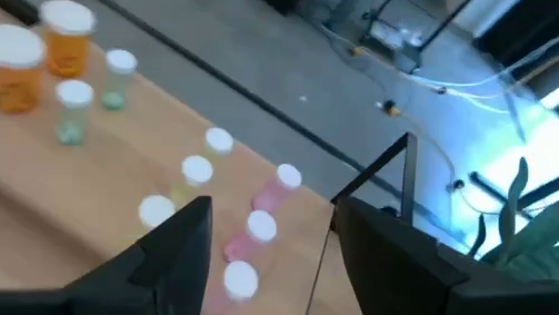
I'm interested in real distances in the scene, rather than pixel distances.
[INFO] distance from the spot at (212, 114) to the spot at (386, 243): 1779 millimetres
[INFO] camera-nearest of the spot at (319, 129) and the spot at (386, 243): the spot at (386, 243)
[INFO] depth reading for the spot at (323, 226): 400 millimetres
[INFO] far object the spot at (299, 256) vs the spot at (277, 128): the spot at (277, 128)
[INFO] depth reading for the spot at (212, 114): 1808 millimetres
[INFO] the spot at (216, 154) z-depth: 342 millimetres
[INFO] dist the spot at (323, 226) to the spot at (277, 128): 1613 millimetres
